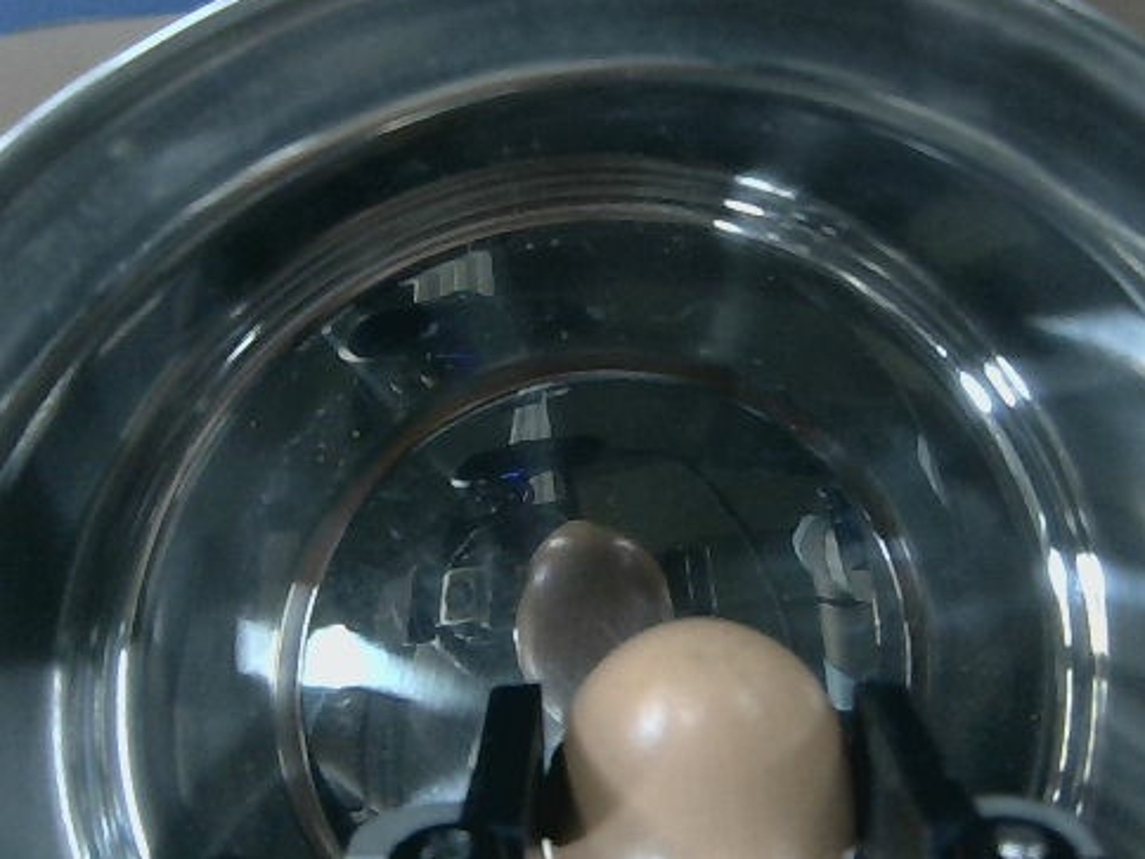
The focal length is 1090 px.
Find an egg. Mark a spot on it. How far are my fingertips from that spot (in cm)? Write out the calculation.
Where the fingertips would meet: pixel (696, 749), depth ≈ 16.0 cm
Egg: pixel (708, 779), depth ≈ 13.9 cm
Ahead = object depth - fingertip depth = 13.9 - 16.0 = -2.1 cm
Right of the fingertips ≈ 0.0 cm
Down from the fingertips ≈ -0.4 cm
Straight-line distance = sqrt(ahead^2 + right^2 + down^2) = sqrt((-2.1)^2 + 0.0^2 + (-0.4)^2) = 2.1 cm
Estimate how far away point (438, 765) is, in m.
0.213
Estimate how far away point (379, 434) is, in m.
0.217
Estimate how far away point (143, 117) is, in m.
0.144
